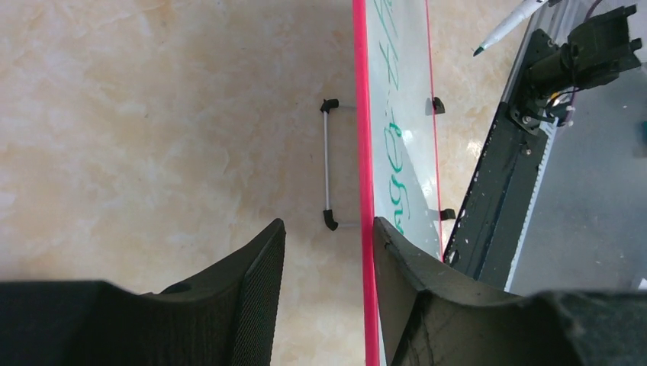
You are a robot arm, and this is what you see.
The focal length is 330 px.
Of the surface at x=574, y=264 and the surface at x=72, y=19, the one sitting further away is the surface at x=574, y=264.
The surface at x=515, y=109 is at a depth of 53.7 cm.
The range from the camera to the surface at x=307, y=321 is 36.8 cm.
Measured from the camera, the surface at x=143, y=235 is 31.4 cm away.
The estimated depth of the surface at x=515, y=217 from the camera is 51.3 cm.
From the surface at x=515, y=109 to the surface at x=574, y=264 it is 28.6 cm.
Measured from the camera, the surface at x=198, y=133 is 34.4 cm away.
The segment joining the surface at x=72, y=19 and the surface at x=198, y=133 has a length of 15.4 cm.
